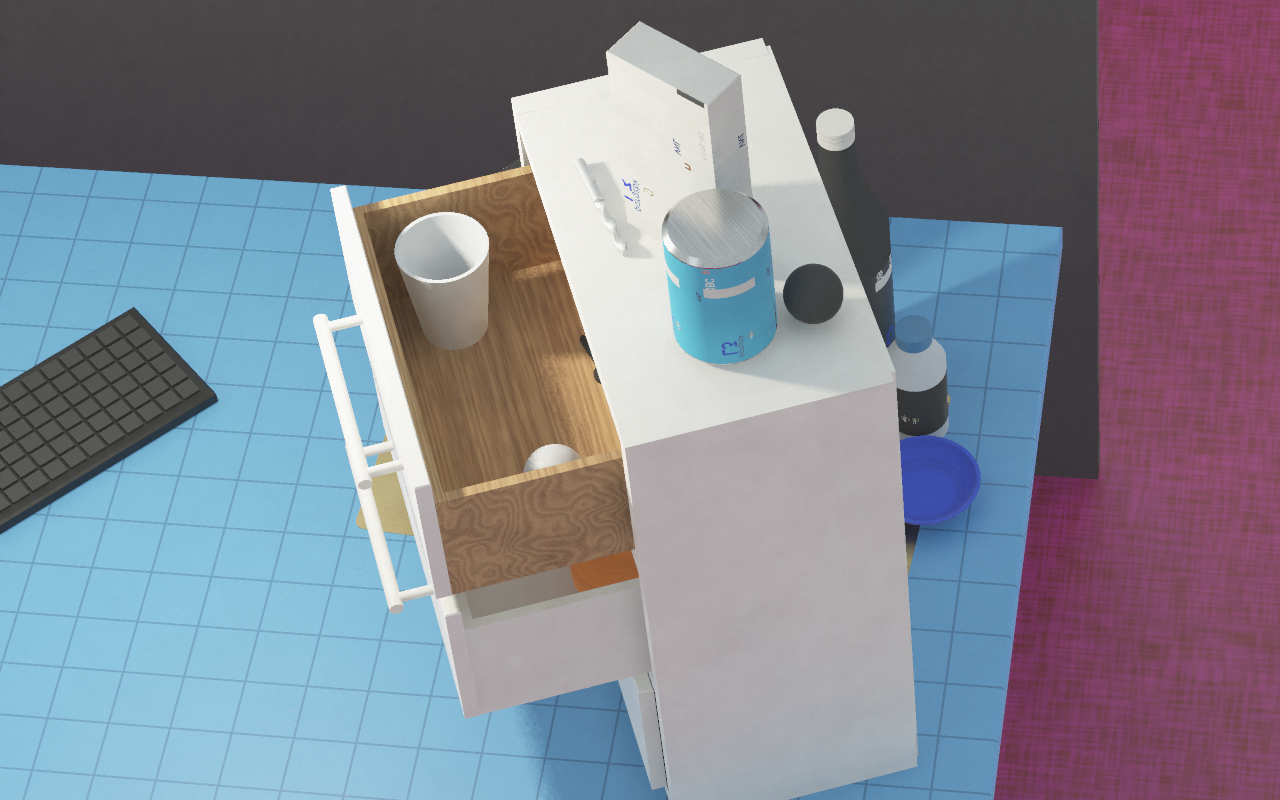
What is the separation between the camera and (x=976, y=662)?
340.8 cm

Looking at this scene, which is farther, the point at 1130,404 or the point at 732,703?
the point at 1130,404

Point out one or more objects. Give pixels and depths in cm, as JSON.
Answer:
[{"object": "can", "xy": [720, 276], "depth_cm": 293.8}, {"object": "cup", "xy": [447, 277], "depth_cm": 325.0}]

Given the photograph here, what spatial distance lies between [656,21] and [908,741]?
0.86 meters

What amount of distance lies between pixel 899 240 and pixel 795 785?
0.58 metres

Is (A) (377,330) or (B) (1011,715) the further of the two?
(B) (1011,715)

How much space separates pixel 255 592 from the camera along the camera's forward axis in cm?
351.5

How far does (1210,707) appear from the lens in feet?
13.52

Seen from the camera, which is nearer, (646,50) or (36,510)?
(646,50)

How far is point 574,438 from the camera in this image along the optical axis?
317.4 centimetres

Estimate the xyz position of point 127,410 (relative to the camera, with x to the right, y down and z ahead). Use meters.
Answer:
(-0.433, 0.009, 3.630)

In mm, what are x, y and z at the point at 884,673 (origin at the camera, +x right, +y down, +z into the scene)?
(185, 207, 3246)

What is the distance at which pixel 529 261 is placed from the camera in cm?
328.1

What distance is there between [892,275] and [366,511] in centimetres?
52.7

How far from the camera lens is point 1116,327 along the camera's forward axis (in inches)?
174.61

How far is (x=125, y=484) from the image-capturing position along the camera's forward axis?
11.810 feet

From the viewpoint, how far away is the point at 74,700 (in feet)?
11.35

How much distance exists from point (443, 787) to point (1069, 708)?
37.31 inches
